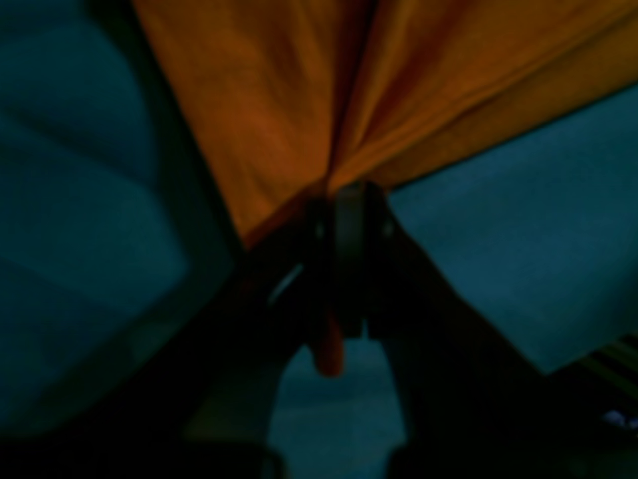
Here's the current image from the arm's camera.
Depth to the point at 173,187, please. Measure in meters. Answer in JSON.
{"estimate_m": 0.109}
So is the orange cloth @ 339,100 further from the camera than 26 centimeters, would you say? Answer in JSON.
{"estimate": false}
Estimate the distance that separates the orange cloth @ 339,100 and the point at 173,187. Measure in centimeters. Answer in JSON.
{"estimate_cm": 5.5}
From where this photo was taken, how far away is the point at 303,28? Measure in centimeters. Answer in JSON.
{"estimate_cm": 10.0}
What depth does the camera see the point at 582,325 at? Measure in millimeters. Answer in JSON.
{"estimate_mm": 141}
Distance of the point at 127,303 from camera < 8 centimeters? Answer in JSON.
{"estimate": false}
